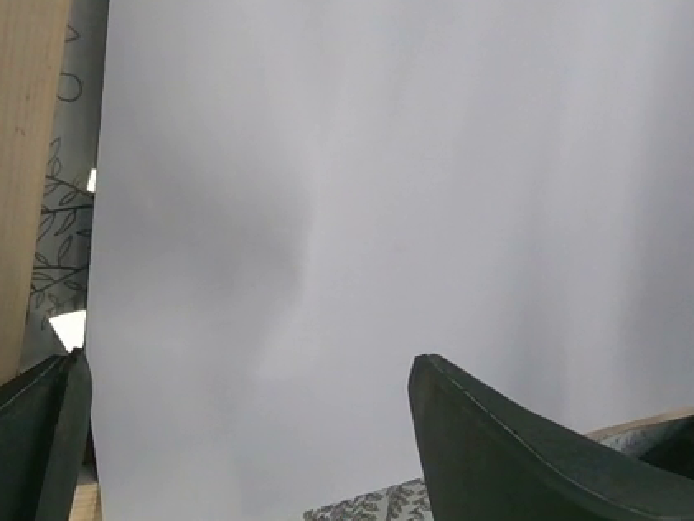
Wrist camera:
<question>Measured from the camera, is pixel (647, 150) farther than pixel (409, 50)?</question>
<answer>Yes.</answer>
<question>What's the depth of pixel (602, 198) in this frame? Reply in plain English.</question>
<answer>0.28 m from the camera.</answer>
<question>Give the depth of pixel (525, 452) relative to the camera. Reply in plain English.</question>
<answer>I'd estimate 0.09 m.</answer>
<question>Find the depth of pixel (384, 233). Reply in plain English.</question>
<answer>It's about 0.21 m away.</answer>
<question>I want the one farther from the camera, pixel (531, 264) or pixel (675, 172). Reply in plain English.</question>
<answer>Pixel (675, 172) sits farther back.</answer>
